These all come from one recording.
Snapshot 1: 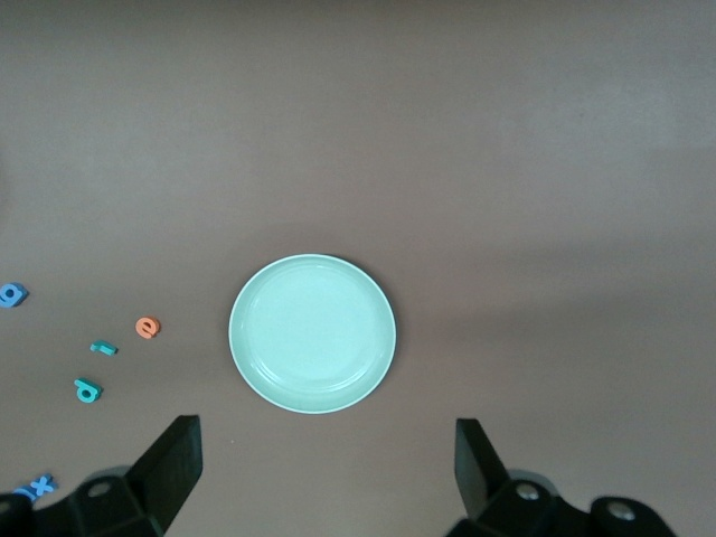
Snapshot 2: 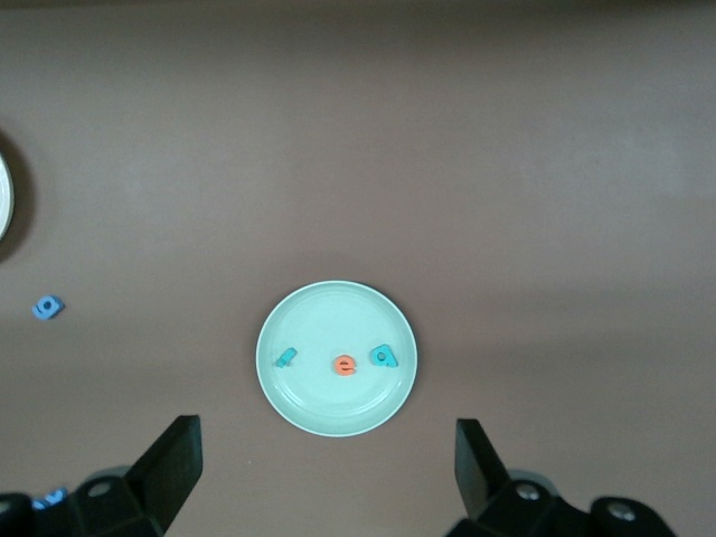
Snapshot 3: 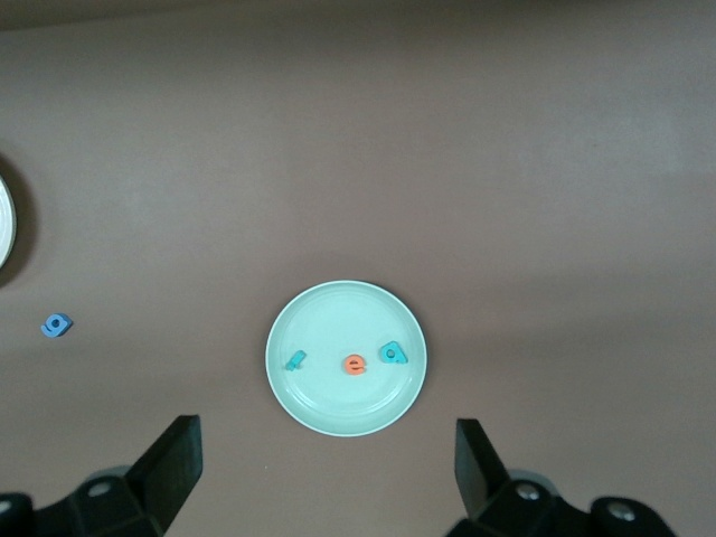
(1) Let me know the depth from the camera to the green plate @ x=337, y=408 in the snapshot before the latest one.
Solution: 558 mm, roughly.
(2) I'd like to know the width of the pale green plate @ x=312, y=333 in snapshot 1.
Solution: The pale green plate @ x=312, y=333 in snapshot 1: about 200 mm.
